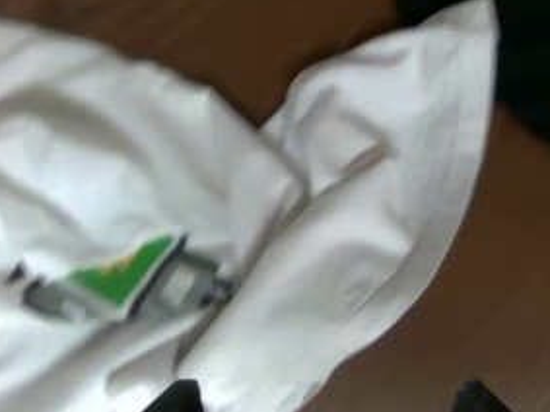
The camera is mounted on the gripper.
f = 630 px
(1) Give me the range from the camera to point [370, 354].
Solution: 39.8 cm
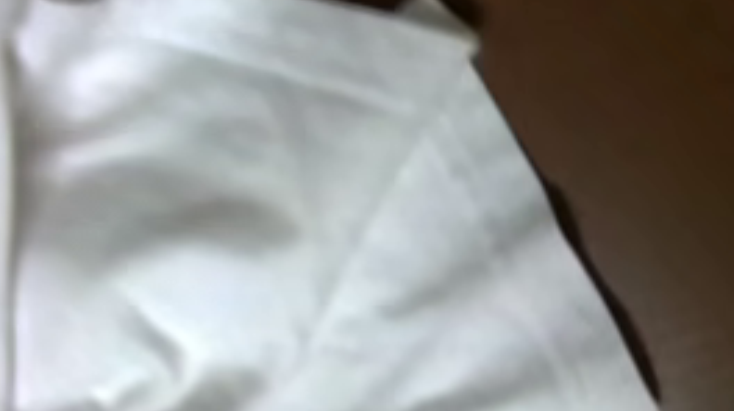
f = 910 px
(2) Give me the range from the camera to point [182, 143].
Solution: 23.1 cm
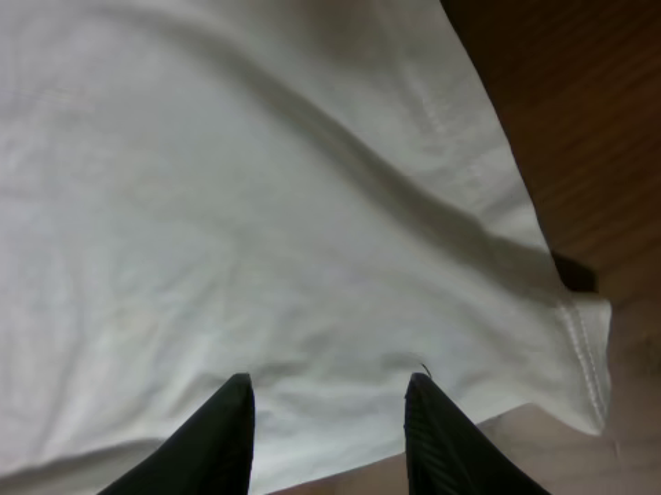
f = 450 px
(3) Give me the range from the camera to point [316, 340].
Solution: 19.7 cm
